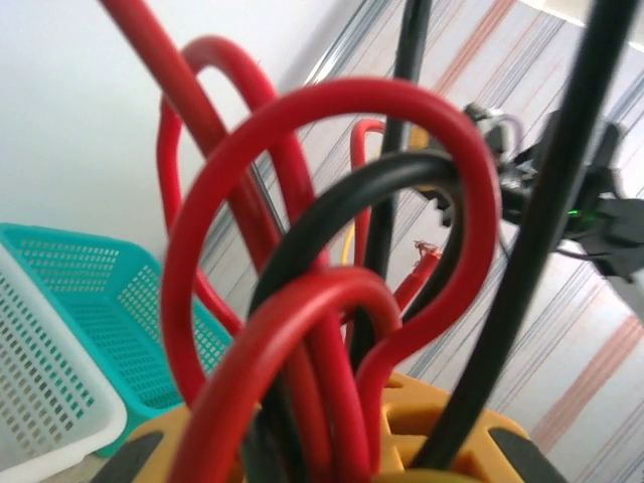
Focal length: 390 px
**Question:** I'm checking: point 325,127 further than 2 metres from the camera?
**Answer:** no

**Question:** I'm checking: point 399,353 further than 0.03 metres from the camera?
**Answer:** yes

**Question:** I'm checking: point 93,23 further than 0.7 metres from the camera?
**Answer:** no

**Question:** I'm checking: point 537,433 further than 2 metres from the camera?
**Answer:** no

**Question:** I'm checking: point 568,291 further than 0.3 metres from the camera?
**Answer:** yes

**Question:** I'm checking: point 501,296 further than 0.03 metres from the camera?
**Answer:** yes

